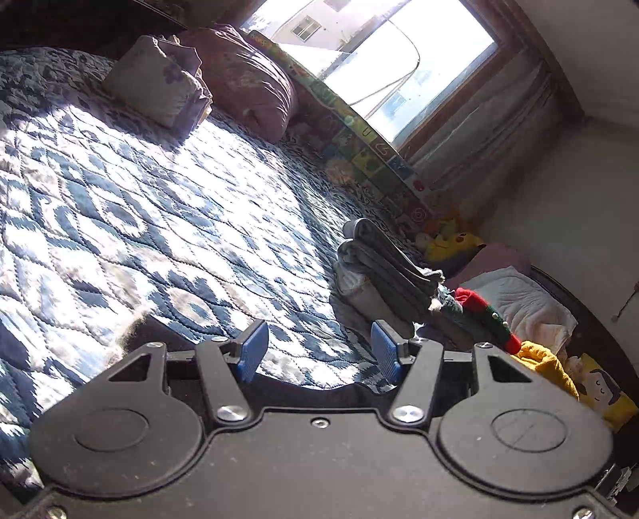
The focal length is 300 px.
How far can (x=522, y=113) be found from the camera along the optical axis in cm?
155.2

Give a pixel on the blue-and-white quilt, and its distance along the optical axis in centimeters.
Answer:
(160, 224), 32.8 centimeters

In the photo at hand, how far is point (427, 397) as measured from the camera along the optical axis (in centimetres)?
6.5

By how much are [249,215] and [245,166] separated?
0.965ft

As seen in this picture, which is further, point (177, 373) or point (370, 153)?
point (370, 153)

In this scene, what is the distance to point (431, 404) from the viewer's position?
6.2 cm

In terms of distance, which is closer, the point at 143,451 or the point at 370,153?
the point at 143,451

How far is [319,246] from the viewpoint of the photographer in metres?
0.69

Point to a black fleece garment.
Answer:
(298, 393)

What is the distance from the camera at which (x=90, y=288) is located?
0.19m

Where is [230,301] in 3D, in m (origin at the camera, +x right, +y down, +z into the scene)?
(-0.104, 0.051, 0.330)

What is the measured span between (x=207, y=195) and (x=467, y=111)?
187.6cm

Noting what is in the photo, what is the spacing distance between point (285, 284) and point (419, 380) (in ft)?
1.30

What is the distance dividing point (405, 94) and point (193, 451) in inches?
80.45

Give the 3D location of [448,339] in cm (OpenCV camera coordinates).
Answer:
(29.0, 18.7, 61.8)

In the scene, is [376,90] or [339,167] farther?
[339,167]

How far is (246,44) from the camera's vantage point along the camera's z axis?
1101mm

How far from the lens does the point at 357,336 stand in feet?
1.66

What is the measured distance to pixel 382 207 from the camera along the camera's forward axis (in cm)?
198.2

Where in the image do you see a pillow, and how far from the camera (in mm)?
[156, 84], 486 mm
